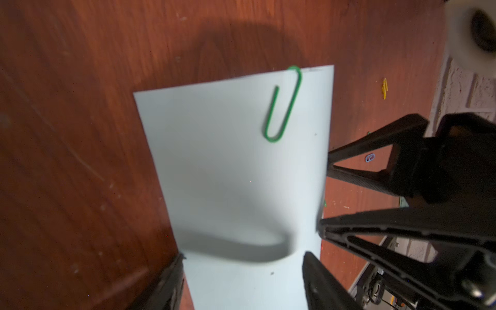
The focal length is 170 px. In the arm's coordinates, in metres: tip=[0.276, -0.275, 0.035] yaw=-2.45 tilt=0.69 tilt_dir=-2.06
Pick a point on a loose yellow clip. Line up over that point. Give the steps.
Loose yellow clip: pixel (385, 88)
Spot straight below the gripper: (225, 238)
Gap right in the picture: about 0.238 m
Gap up in the picture: about 0.104 m
Picture right, in the arm's axes = (cos(yaw), sin(yaw)) = (cos(-2.45), sin(-2.45)) = (-0.770, -0.638)
Picture up, in the arm's axes = (-sin(yaw), cos(yaw)) = (0.638, -0.770)
Move = gap right * picture right + gap up * picture up = 0.238 * (-0.770, -0.638) + 0.104 * (0.638, -0.770) = (-0.117, -0.232) m
Target = tip + move = (0.276, -0.275) + (-0.117, -0.232) = (0.159, -0.507) m
Distance to move = sqrt((-0.117)^2 + (-0.232)^2) = 0.260 m
Lined up before moving (within 0.02 m)? 0.260 >= 0.02, so no
